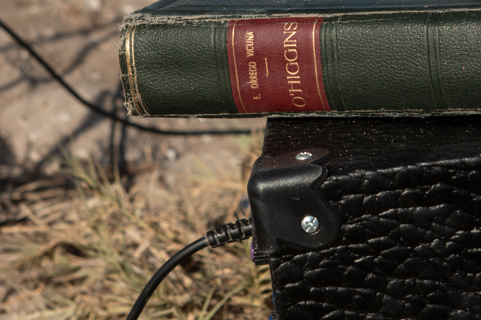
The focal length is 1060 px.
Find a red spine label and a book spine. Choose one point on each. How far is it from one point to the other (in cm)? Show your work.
Red spine label: at (276, 65), depth ~ 48.4 cm
Book spine: at (395, 62), depth ~ 46.6 cm
Difference across the image ~ 5.2 cm
Depth difference = 48.4 - 46.6 = 1.8 cm
Distance = sqrt(difference across the image**2 + depth difference**2) = sqrt(5.2**2 + 1.8**2) = 5.5 cm
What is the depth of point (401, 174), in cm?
45.5
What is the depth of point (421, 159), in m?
0.454
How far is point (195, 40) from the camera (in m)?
0.487
